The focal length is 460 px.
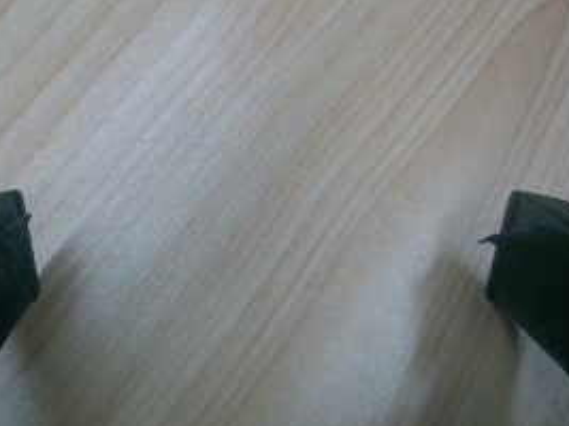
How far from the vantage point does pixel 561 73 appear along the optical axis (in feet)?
0.42

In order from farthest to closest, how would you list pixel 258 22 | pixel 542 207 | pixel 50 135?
pixel 258 22 > pixel 50 135 > pixel 542 207

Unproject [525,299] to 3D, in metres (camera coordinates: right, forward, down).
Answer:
(0.040, 0.083, 0.015)

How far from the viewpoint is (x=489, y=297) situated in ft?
0.33

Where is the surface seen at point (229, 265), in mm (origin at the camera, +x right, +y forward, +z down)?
(-12, 96, 11)

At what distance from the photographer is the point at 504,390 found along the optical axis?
93mm

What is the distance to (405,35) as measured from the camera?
5.00 inches

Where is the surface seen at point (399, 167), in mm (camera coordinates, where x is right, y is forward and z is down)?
(26, 110, -11)

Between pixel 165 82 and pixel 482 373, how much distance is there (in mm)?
95

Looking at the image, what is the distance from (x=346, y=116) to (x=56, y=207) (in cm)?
7.1

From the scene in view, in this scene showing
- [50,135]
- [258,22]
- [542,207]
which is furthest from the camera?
[258,22]

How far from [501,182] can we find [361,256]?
0.127 ft

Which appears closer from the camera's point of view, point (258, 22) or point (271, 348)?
point (271, 348)

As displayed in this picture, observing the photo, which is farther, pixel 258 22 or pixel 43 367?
pixel 258 22

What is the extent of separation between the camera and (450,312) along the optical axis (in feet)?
0.32

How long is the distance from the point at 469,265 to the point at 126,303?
0.07m

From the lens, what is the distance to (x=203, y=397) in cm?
8.5

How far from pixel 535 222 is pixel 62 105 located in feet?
0.33

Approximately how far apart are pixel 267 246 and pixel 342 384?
3.1 cm

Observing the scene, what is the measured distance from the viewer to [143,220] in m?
0.10

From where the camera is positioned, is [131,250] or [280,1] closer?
[131,250]

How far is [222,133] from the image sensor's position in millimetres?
109

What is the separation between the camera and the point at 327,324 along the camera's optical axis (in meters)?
0.09
